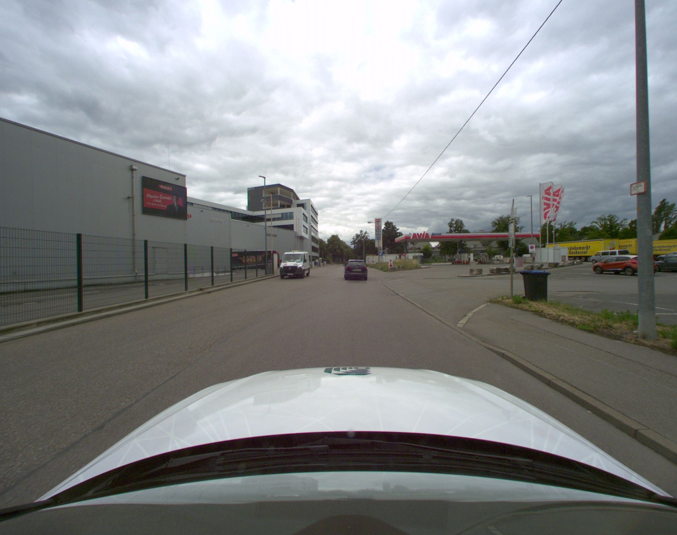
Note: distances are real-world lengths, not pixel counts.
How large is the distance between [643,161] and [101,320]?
12139mm

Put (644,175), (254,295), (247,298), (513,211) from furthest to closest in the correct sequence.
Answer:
(254,295)
(247,298)
(513,211)
(644,175)

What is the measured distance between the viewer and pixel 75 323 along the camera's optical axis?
7.06 meters

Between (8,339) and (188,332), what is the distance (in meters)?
3.27

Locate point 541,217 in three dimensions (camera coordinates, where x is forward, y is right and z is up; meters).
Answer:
(33.33, 24.42, 5.95)

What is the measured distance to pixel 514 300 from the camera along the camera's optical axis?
883cm

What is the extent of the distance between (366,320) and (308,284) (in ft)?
35.1

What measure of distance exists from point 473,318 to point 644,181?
4144mm

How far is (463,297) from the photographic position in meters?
11.1

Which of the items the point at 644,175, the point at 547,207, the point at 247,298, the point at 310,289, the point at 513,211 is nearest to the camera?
the point at 644,175

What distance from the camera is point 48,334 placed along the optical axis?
614 cm

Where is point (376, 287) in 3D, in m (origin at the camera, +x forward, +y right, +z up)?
(16.53, 2.24, -1.14)

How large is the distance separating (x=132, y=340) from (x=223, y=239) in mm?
43111

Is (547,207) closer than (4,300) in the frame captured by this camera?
No

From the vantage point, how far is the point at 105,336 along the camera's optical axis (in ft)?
19.3

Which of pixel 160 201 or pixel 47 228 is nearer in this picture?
pixel 47 228

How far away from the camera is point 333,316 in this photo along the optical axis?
781cm

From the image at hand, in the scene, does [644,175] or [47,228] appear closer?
[644,175]

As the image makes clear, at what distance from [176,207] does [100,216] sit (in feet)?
19.9

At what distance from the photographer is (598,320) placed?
233 inches

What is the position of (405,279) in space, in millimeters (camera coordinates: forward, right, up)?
(21267, 5042, -923)

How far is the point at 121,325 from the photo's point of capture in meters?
6.89

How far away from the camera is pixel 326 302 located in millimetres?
10565
